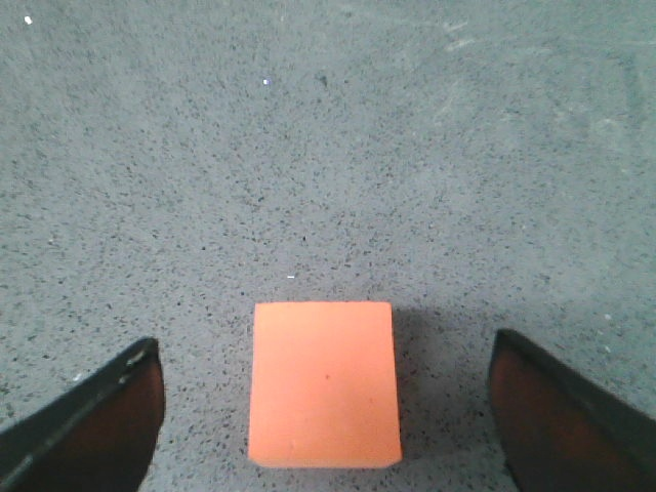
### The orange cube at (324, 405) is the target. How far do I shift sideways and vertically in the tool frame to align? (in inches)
Left by 0.1 in, down by 2.4 in.

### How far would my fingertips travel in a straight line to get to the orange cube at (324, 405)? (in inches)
3.5 in.

